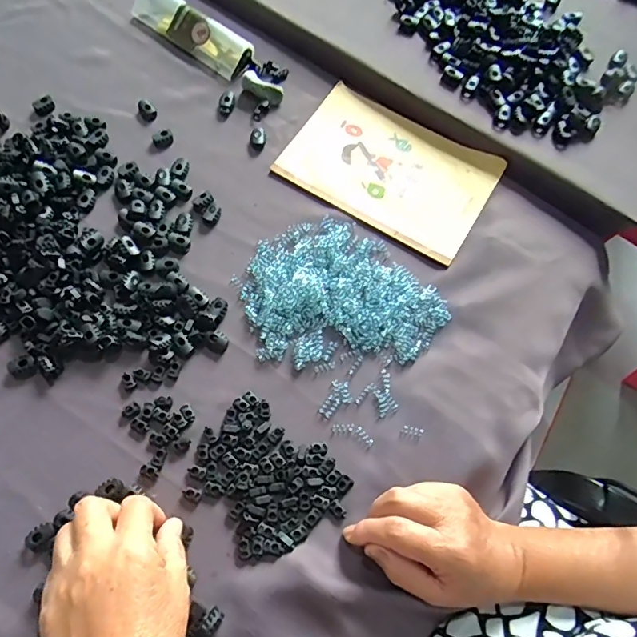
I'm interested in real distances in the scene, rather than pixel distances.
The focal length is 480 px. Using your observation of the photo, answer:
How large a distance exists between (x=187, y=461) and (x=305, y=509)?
0.341 ft

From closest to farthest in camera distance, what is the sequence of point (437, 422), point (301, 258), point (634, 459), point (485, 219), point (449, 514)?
point (449, 514) → point (437, 422) → point (301, 258) → point (485, 219) → point (634, 459)

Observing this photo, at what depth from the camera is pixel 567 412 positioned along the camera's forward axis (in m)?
1.110

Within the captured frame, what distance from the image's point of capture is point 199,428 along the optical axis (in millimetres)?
395

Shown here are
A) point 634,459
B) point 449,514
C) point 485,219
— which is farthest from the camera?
point 634,459

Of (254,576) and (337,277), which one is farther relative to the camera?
(337,277)

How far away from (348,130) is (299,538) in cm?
42.4

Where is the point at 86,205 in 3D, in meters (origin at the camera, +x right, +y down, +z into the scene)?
(-0.230, -0.112, 0.465)

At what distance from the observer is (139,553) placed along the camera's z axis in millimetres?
284

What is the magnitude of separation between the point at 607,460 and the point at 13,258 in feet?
3.929

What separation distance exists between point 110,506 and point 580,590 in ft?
1.162

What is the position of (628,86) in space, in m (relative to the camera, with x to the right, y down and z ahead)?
(0.341, -0.256, 0.576)

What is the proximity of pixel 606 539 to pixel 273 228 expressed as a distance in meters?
0.391

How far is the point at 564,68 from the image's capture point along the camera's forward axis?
565mm

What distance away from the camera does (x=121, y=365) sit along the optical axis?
0.411 meters

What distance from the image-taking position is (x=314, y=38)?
1.883 ft

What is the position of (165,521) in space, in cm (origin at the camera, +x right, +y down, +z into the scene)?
(-11.6, 15.3, 34.8)

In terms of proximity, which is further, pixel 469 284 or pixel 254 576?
pixel 469 284

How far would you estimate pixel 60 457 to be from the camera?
0.375m

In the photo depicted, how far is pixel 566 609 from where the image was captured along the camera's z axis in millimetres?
381

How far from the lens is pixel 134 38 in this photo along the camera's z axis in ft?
1.851

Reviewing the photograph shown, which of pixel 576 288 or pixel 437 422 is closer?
pixel 437 422

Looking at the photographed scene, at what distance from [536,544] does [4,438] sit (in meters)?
0.436
